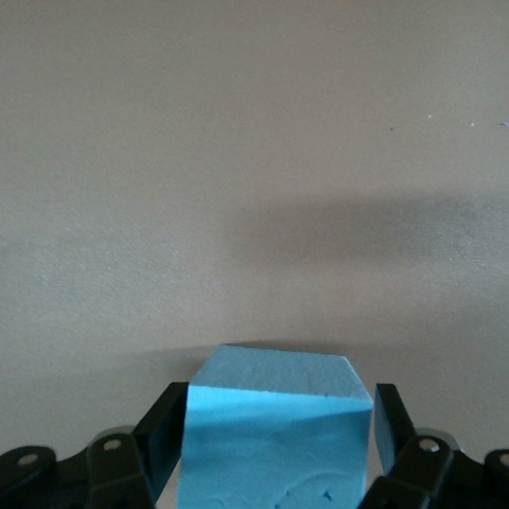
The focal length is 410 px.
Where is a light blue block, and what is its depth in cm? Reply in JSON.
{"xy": [277, 424], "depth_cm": 13.0}
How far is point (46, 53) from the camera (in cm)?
18.2
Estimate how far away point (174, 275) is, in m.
0.19
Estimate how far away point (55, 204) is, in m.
0.18
